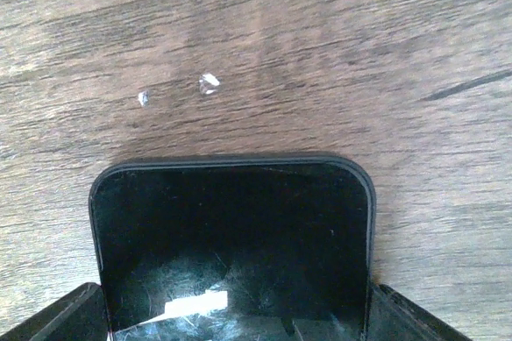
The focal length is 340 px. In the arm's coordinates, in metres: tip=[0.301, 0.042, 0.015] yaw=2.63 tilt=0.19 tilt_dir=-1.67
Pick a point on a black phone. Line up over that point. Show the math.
Black phone: pixel (231, 252)
Going straight down, the gripper lands at: (235, 304)
Offset right in the picture ≈ 0.000 m
Offset up in the picture ≈ 0.018 m
Picture right, in the arm's axes = (cos(yaw), sin(yaw)) = (cos(2.63), sin(2.63)) = (-0.872, 0.490)
Picture up, in the arm's axes = (-sin(yaw), cos(yaw)) = (-0.490, -0.872)
Move = offset right × picture right + offset up × picture up = 0.000 × (-0.872, 0.490) + 0.018 × (-0.490, -0.872) = (-0.009, -0.016) m
Goal = tip + move = (0.301, 0.042) + (-0.009, -0.016) = (0.292, 0.026) m
Length of the move = √((-0.009)² + (-0.016)²) = 0.018 m
Already lined up (within 0.02 m)? 0.018 < 0.02, so yes
